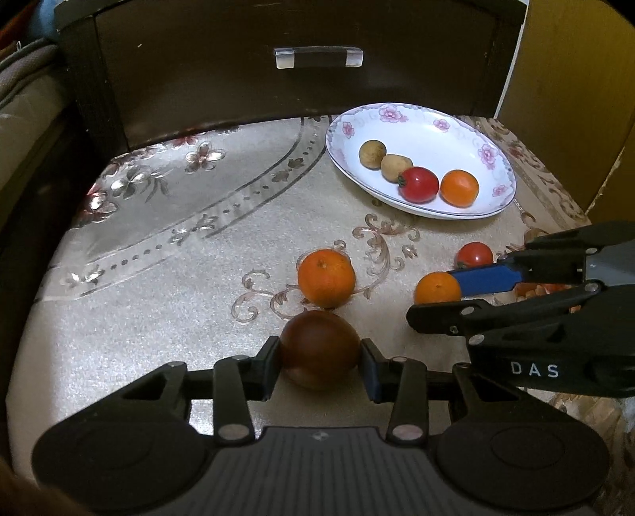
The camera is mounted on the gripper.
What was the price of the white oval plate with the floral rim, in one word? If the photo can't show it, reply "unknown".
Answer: Unknown
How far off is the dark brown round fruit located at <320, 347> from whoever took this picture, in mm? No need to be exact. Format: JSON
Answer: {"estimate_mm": 125}
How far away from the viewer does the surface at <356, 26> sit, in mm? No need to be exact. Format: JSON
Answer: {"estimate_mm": 221}
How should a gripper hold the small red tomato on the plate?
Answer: Gently, without squeezing it.
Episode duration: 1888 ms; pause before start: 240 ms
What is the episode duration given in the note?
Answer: The episode duration is 1888 ms.
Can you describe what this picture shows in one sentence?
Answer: Black robotic grippers are working over a table with a shiny patterned covering, where small round fruits and vegetables sit on and around a floral-rimmed plate.
